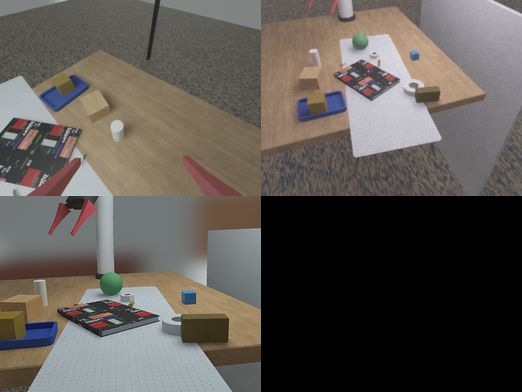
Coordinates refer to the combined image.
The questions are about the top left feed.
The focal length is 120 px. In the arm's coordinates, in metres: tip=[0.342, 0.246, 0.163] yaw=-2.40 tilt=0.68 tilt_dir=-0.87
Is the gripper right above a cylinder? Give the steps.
Cylinder: at (117, 130)
Where the gripper would land if it went straight down: (129, 175)
Error right in the picture ≈ -0.027 m
Error up in the picture ≈ 0.077 m
Picture right, in the arm's axes = (cos(yaw), sin(yaw)) = (cos(-2.40), sin(-2.40)) = (-0.737, -0.675)
Picture up, in the arm's axes = (-sin(yaw), cos(yaw)) = (0.675, -0.737)
Move = error right × picture right + error up × picture up = -0.027 × (-0.737, -0.675) + 0.077 × (0.675, -0.737) = (0.072, -0.039) m
New position = tip + move = (0.342, 0.246) + (0.072, -0.039) = (0.414, 0.207) m
Length of the move = √(0.072² + (-0.039)²) = 0.082 m
Lined up (within 0.02 m)? 0.082 ≥ 0.02, so no
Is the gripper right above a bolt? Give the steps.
Bolt: at (83, 159)
Where the gripper would land if it went straight down: (129, 175)
Error right in the picture ≈ -0.107 m
Error up in the picture ≈ 0.033 m
Picture right, in the arm's axes = (cos(yaw), sin(yaw)) = (cos(-2.40), sin(-2.40)) = (-0.737, -0.675)
Picture up, in the arm's axes = (-sin(yaw), cos(yaw)) = (0.675, -0.737)
Move = error right × picture right + error up × picture up = -0.107 × (-0.737, -0.675) + 0.033 × (0.675, -0.737) = (0.101, 0.048) m
New position = tip + move = (0.342, 0.246) + (0.101, 0.048) = (0.443, 0.294) m
Length of the move = √(0.101² + 0.048²) = 0.112 m
Lined up (within 0.02 m)? 0.112 ≥ 0.02, so no
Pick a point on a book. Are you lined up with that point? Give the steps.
Book: at (35, 151)
Where the gripper would land if it went straight down: (129, 175)
Error right in the picture ≈ -0.222 m
Error up in the picture ≈ 0.050 m
Picture right, in the arm's axes = (cos(yaw), sin(yaw)) = (cos(-2.40), sin(-2.40)) = (-0.737, -0.675)
Picture up, in the arm's axes = (-sin(yaw), cos(yaw)) = (0.675, -0.737)
Move = error right × picture right + error up × picture up = -0.222 × (-0.737, -0.675) + 0.050 × (0.675, -0.737) = (0.197, 0.113) m
New position = tip + move = (0.342, 0.246) + (0.197, 0.113) = (0.539, 0.359) m
Length of the move = √(0.197² + 0.113²) = 0.227 m
Lined up (within 0.02 m)? 0.227 ≥ 0.02, so no
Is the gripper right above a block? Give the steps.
Block: at (95, 106)
Where the gripper would land if it went straight down: (129, 175)
Error right in the picture ≈ -0.091 m
Error up in the picture ≈ 0.154 m
Picture right, in the arm's axes = (cos(yaw), sin(yaw)) = (cos(-2.40), sin(-2.40)) = (-0.737, -0.675)
Picture up, in the arm's axes = (-sin(yaw), cos(yaw)) = (0.675, -0.737)
Move = error right × picture right + error up × picture up = -0.091 × (-0.737, -0.675) + 0.154 × (0.675, -0.737) = (0.171, -0.052) m
New position = tip + move = (0.342, 0.246) + (0.171, -0.052) = (0.513, 0.194) m
Length of the move = √(0.171² + (-0.052)²) = 0.179 m
Lined up (within 0.02 m)? 0.179 ≥ 0.02, so no
